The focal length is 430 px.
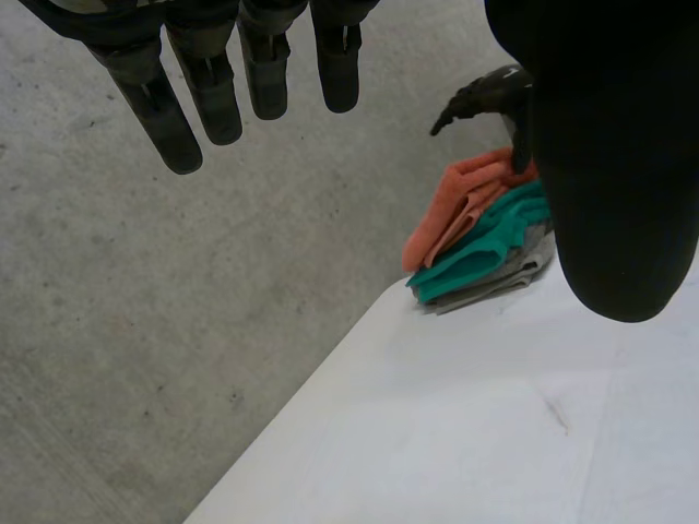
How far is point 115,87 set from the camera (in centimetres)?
72.2

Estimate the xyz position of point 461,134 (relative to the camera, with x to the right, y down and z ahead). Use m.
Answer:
(0.359, -0.424, 1.385)

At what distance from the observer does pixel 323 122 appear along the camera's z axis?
100.9 centimetres

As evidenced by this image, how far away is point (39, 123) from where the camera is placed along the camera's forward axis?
637 mm

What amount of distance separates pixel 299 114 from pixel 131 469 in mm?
758

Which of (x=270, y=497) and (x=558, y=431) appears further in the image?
(x=270, y=497)

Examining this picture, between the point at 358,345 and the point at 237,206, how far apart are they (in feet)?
1.127

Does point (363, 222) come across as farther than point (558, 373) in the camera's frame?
Yes

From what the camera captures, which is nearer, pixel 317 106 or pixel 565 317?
pixel 565 317

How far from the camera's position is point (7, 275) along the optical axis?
0.565m

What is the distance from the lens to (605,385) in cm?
34.6

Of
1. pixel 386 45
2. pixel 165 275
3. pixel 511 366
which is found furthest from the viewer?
pixel 386 45

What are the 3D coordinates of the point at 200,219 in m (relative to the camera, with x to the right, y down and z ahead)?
(-0.265, -0.081, 0.754)

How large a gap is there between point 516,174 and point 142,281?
583mm

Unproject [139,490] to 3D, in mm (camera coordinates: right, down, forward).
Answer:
(-294, 313, 590)

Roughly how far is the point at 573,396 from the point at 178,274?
593mm

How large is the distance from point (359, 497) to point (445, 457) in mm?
95

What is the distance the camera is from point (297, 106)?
0.971 m

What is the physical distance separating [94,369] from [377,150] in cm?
79.8

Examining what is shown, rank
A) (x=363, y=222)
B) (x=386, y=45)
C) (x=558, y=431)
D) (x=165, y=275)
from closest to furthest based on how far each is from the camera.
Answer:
(x=558, y=431) → (x=165, y=275) → (x=363, y=222) → (x=386, y=45)

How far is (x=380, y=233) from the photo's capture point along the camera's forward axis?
1.027 m

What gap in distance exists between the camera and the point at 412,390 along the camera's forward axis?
525mm

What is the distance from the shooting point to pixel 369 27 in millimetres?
1230
